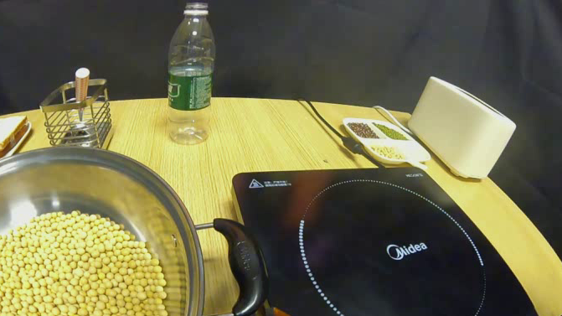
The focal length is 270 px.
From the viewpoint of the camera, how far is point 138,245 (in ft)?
0.623

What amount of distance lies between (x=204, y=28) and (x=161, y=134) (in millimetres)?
196

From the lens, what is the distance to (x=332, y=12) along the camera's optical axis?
580mm

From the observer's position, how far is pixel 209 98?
0.366 meters

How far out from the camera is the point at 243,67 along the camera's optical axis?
0.615m

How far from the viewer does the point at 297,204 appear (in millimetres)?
231

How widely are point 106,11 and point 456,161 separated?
810mm

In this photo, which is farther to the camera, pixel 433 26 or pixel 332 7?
pixel 433 26

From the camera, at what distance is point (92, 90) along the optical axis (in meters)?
0.320

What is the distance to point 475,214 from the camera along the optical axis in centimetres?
35.7

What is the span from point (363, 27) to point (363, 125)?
350mm

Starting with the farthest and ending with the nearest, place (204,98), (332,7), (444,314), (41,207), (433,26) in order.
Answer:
1. (433,26)
2. (332,7)
3. (204,98)
4. (41,207)
5. (444,314)

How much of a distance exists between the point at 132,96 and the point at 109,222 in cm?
47.9

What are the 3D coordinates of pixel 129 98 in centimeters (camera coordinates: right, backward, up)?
(-36.1, -56.2, 17.5)

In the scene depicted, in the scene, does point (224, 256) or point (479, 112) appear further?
point (479, 112)

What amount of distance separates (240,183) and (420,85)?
0.809 m

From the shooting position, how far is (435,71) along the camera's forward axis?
76.8cm

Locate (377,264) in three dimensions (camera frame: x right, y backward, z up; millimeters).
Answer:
(79, -188, -93)

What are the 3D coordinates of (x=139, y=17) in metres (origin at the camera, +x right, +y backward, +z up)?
(-0.295, -0.451, 0.364)

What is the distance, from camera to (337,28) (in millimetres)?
610

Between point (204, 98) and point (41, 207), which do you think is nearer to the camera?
point (41, 207)

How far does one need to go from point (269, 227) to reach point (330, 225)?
0.054 m

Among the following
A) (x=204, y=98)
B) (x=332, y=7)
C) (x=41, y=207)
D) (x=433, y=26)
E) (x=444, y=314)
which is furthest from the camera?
(x=433, y=26)
